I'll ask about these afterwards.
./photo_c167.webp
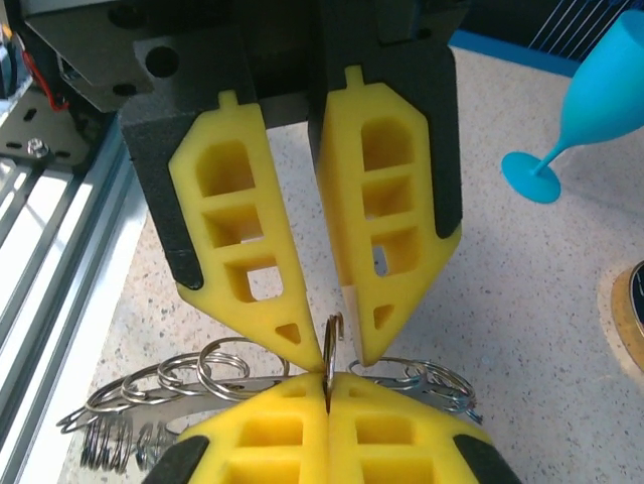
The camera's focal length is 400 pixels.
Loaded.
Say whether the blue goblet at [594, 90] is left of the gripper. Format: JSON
{"estimate": false}

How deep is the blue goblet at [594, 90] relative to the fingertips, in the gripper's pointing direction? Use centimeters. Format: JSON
{"estimate_cm": 28.7}

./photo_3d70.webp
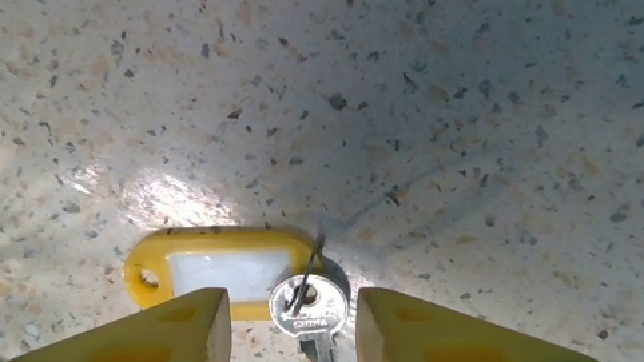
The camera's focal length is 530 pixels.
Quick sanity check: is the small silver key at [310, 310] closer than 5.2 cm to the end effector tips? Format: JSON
{"estimate": true}

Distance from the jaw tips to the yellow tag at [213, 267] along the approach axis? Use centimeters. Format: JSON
{"estimate_cm": 2.7}

